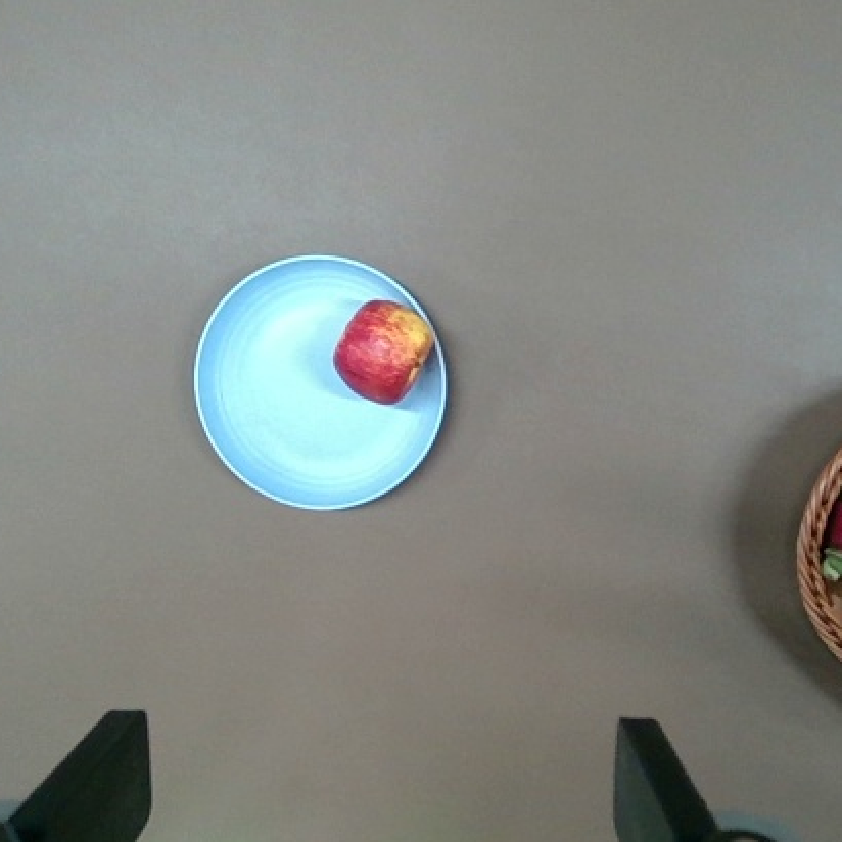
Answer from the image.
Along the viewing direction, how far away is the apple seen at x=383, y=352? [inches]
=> 22 inches.
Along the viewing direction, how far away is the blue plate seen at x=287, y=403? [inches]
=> 25 inches.
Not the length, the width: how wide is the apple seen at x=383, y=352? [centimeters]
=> 6 centimeters.
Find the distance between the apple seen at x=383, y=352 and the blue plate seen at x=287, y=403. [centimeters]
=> 12 centimeters.
